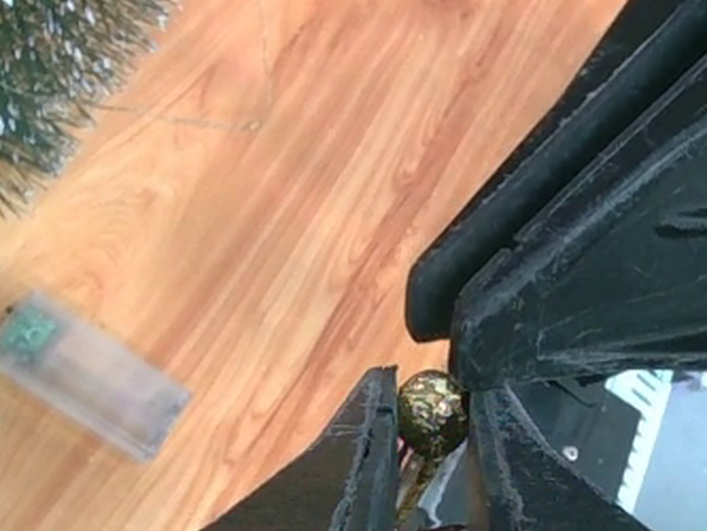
### For this image, is the spot at (x=637, y=275) less than 0.094 meters away from the camera? Answer yes or no.
No

### Depth-wise, the spot at (x=663, y=334) or the spot at (x=279, y=179): which comes first? Use a full sentence.
From the camera's viewpoint, the closer of the spot at (x=663, y=334) and the spot at (x=279, y=179) is the spot at (x=663, y=334).

### What's the depth to the spot at (x=147, y=292)? (in meters) Use a full sentence.
Along the camera's viewing axis, the spot at (x=147, y=292) is 0.411 meters out.

